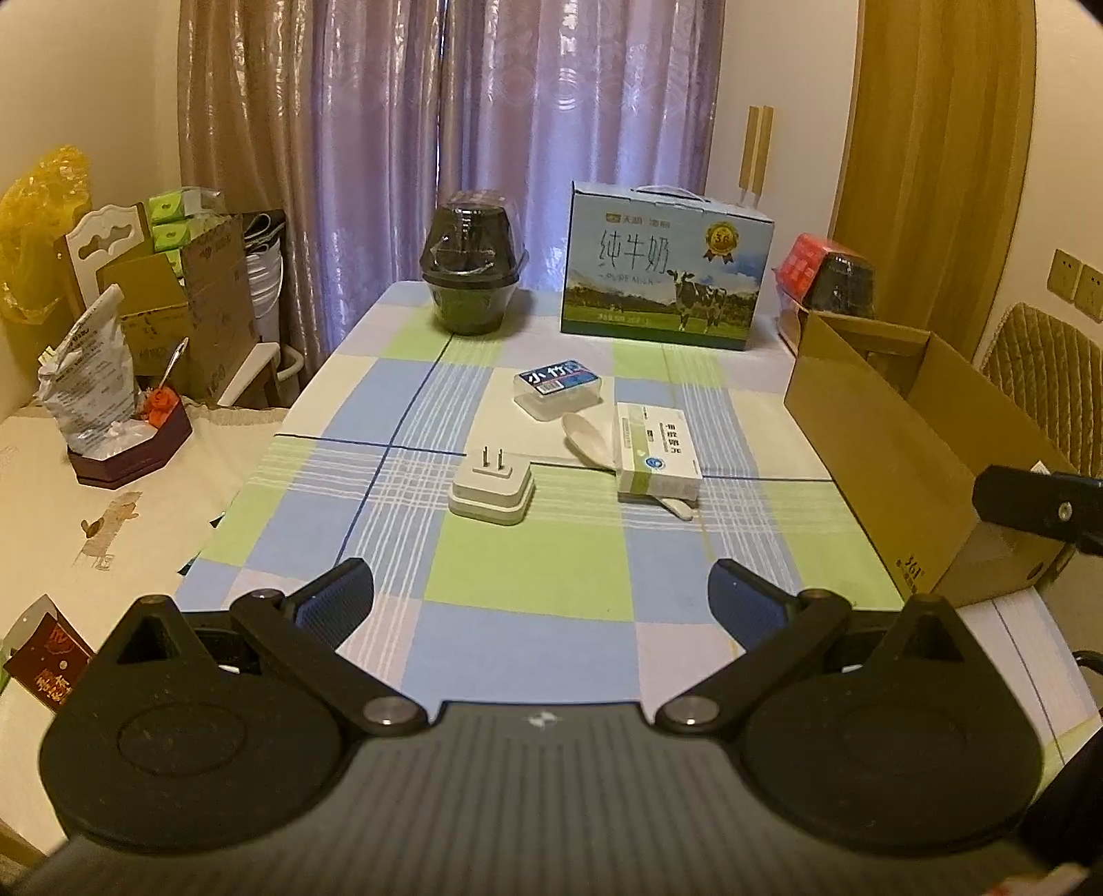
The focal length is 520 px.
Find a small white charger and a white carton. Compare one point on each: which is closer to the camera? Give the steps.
Small white charger: pixel (491, 486), depth ≈ 40.9 cm
White carton: pixel (656, 455), depth ≈ 45.0 cm
Comparison: 40.9 < 45.0
Answer: small white charger
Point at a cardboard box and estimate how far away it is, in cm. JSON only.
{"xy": [656, 265], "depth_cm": 65.0}
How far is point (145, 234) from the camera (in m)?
1.078
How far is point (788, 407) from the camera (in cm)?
59.1
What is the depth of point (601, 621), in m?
0.340
